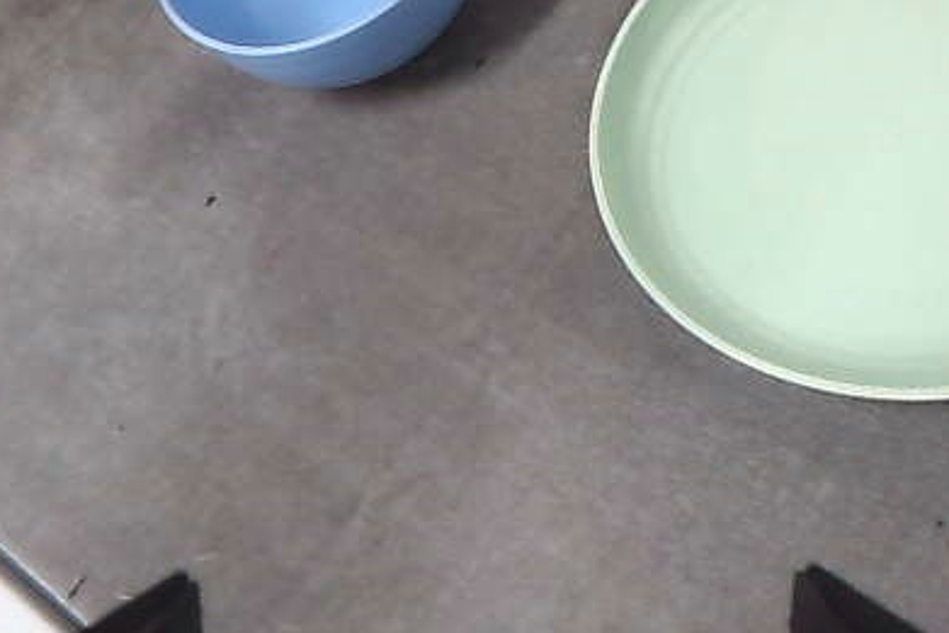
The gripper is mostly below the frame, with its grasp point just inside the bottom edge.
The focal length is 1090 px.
Q1. how far left right up down to get on the green plate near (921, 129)
Report lengths in cm. Digits only. Count right and up as positive.
A1. 13.9, 0.7

Q2. How much more must the gripper move forward for its fingers to be level with the green plate, in cm? Digits only.
A2. 25.6

